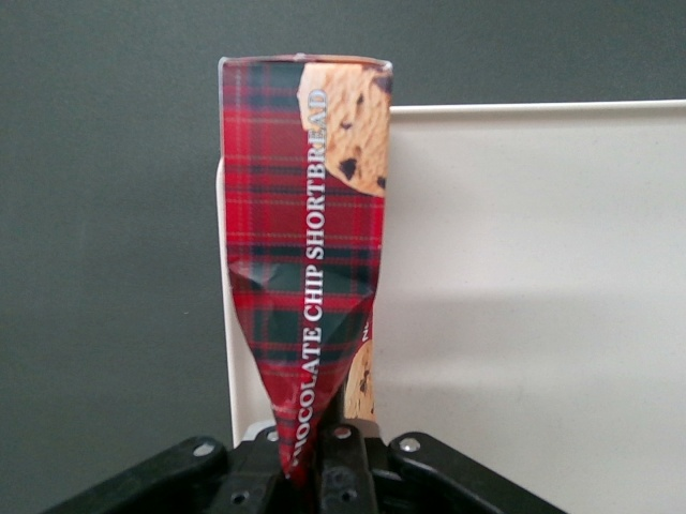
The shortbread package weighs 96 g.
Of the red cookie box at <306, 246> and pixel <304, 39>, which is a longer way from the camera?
Pixel <304, 39>.
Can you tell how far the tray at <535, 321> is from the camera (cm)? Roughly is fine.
21cm.
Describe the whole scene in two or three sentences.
A black gripper at the bottom of the frame is at a red and green tartan shortbread package, which is crumpled inward toward the jaws. Behind it is a white tray-like object with a raised rim, and the surface around that is plain dark grey.
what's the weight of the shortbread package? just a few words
96 g
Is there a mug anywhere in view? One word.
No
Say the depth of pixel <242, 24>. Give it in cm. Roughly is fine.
20cm.
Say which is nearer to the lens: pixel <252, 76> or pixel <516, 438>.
Pixel <252, 76>.
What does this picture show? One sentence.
A black gripper holding a tartan chocolate chip shortbread package in front of a white tray-like object on a dark grey surface.
